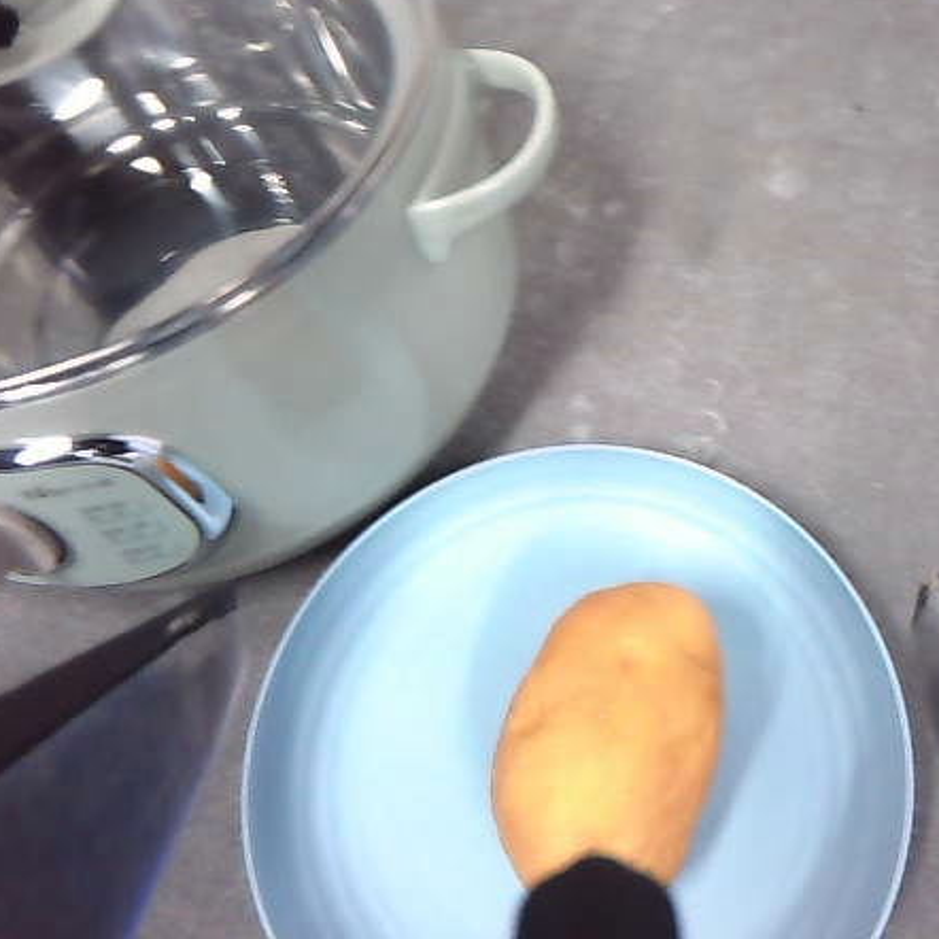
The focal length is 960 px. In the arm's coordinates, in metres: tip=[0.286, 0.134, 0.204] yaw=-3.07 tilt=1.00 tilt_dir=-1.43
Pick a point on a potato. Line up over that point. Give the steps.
Potato: pixel (612, 727)
Spot straight below the gripper: (632, 842)
Offset right in the image ≈ -0.004 m
Offset up in the image ≈ 0.026 m
Image right, in the arm's axes = (cos(yaw), sin(yaw)) = (cos(-3.07), sin(-3.07)) = (-0.997, -0.072)
Image up, in the arm's axes = (-sin(yaw), cos(yaw)) = (0.072, -0.997)
Move = offset right × image right + offset up × image up = -0.004 × (-0.997, -0.072) + 0.026 × (0.072, -0.997) = (0.006, -0.026) m
Goal = tip + move = (0.286, 0.134) + (0.006, -0.026) = (0.292, 0.108) m
Distance to move = √(0.006² + (-0.026)²) = 0.027 m
Lined up before moving (within 0.02 m)? 0.027 ≥ 0.02, so no
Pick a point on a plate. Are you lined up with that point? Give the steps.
Plate: pixel (394, 685)
Spot straight below the gripper: (632, 842)
Offset right in the image ≈ -0.081 m
Offset up in the image ≈ 0.061 m
Image right, in the arm's axes = (cos(yaw), sin(yaw)) = (cos(-3.07), sin(-3.07)) = (-0.997, -0.072)
Image up, in the arm's axes = (-sin(yaw), cos(yaw)) = (0.072, -0.997)
Move = offset right × image right + offset up × image up = -0.081 × (-0.997, -0.072) + 0.061 × (0.072, -0.997) = (0.085, -0.055) m
Goal = tip + move = (0.286, 0.134) + (0.085, -0.055) = (0.371, 0.079) m
Distance to move = √(0.085² + (-0.055)²) = 0.101 m
Lined up (within 0.02 m)? 0.101 ≥ 0.02, so no
